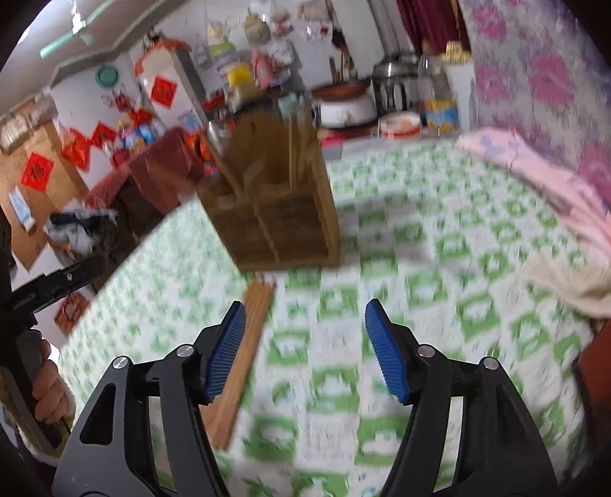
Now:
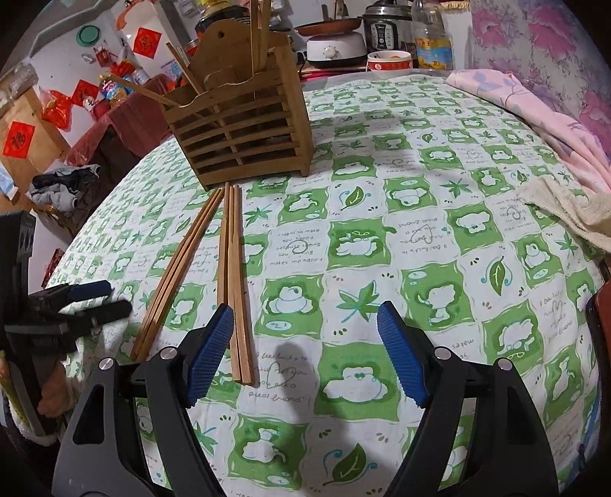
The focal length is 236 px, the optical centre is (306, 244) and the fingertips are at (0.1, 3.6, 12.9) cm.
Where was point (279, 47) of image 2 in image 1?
[313, 154]
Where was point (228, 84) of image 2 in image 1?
[269, 193]
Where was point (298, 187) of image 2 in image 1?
[331, 284]
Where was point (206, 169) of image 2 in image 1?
[243, 259]
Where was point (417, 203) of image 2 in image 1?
[432, 298]
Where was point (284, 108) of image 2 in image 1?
[319, 216]
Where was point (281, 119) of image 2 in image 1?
[316, 223]
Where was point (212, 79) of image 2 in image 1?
[252, 185]
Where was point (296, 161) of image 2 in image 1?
[328, 259]
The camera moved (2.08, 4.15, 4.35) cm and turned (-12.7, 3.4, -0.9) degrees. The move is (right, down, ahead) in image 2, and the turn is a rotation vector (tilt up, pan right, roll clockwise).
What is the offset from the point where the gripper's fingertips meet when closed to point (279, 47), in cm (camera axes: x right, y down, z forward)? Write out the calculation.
Match in image 1: (313, 154)
Lens distortion: too large to triangulate
Estimated depth ≈ 15.5 cm
Right of the camera ≈ -2.4 cm
Down from the camera ≈ -17.7 cm
From the fingertips = (right, down, depth) - fingertips = (-2.4, -17.7, 15.5) - (0.1, 3.6, 12.9) = (-2.5, -21.3, 2.6) cm
Would the fingertips close on that exact spot? no
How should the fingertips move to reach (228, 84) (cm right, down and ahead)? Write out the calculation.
Match in image 1: (269, 193)
Lens distortion: too large to triangulate
Estimated depth ≈ 17.2 cm
Right of the camera ≈ -7.1 cm
Down from the camera ≈ -14.8 cm
From the fingertips = (right, down, depth) - fingertips = (-7.1, -14.8, 17.2) - (0.1, 3.6, 12.9) = (-7.2, -18.4, 4.3) cm
Would the fingertips close on that exact spot? no
